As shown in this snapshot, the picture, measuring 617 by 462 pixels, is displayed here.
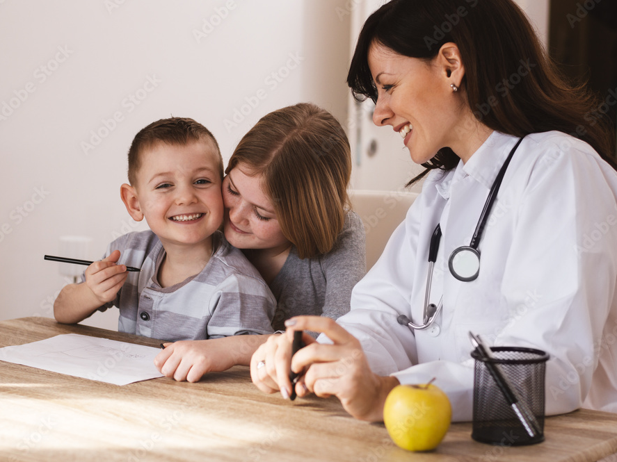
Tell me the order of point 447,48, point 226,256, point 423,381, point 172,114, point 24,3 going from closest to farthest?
point 423,381
point 447,48
point 226,256
point 24,3
point 172,114

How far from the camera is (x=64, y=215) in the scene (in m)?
2.68

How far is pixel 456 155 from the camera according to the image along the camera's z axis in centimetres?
147

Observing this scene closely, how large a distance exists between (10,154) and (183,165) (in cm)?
121

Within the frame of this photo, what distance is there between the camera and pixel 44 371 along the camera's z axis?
1.17 metres

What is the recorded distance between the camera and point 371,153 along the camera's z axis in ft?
13.6

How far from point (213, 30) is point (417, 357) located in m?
2.44

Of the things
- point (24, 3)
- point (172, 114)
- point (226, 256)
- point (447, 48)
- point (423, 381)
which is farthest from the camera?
point (172, 114)

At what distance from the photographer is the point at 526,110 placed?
1267 mm

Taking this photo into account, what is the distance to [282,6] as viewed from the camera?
12.2ft

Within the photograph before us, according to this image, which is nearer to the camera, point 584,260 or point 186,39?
point 584,260

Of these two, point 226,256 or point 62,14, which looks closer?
point 226,256

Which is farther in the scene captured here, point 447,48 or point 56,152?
point 56,152

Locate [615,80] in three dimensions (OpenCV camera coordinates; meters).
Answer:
(2.27, -1.11, 4.80)

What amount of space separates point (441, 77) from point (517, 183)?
0.28 m

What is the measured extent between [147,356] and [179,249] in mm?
387

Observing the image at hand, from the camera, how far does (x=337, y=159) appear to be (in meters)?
1.66

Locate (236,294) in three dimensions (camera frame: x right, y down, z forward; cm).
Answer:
(-17, 15, 149)

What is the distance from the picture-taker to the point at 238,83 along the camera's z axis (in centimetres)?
344

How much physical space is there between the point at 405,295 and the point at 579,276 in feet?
1.48

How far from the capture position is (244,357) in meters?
1.23

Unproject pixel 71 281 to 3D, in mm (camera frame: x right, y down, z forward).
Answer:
(-997, 213, 2702)

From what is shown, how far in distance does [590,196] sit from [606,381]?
0.34 metres
